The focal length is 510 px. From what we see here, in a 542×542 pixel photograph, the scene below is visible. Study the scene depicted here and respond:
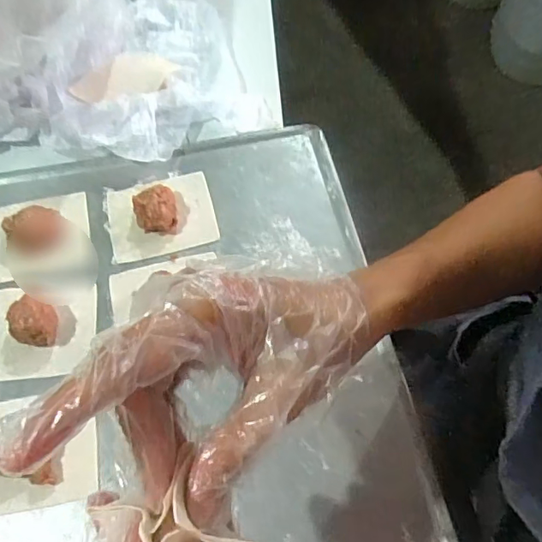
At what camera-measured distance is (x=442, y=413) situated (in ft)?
1.358

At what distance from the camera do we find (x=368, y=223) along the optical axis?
1485mm

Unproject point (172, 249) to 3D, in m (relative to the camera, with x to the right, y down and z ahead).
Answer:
(-0.079, -0.017, 0.412)

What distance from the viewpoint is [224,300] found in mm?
182

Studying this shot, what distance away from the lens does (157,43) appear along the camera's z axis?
0.526 m

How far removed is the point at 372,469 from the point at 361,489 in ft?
0.047

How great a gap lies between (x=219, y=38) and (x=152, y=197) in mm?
224

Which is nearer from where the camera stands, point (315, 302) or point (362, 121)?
point (315, 302)

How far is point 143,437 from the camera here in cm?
17.9

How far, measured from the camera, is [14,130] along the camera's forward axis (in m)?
0.460

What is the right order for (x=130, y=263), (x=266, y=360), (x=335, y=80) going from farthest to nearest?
1. (x=335, y=80)
2. (x=130, y=263)
3. (x=266, y=360)

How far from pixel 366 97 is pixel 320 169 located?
1.229 meters

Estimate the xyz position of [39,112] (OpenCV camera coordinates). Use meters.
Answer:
(-0.205, -0.140, 0.462)

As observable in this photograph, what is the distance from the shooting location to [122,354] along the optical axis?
0.538ft

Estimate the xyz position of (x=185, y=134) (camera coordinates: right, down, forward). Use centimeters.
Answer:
(-7.6, -12.2, 46.3)

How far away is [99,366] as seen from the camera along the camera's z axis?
0.162 meters

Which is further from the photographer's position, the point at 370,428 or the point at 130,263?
the point at 130,263

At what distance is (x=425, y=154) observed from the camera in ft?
4.894

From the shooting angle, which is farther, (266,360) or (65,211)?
(65,211)

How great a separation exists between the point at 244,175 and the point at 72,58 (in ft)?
0.655

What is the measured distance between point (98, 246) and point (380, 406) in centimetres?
25.1

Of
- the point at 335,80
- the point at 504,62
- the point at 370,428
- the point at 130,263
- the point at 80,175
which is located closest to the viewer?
the point at 370,428

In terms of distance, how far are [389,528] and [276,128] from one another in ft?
1.102
